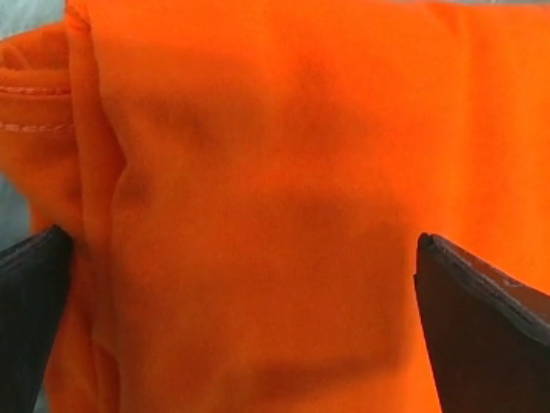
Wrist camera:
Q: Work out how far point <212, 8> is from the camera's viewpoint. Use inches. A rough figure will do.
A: ~5 in
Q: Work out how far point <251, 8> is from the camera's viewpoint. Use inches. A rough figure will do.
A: ~5 in
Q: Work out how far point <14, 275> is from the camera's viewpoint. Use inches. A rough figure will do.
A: ~5 in
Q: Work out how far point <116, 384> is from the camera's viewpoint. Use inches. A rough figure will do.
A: ~6 in
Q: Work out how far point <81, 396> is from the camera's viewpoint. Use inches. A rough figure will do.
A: ~6 in
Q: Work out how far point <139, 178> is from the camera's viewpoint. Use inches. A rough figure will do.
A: ~5 in
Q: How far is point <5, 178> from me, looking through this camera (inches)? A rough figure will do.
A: ~6 in
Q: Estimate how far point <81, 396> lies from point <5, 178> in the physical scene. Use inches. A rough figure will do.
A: ~2 in
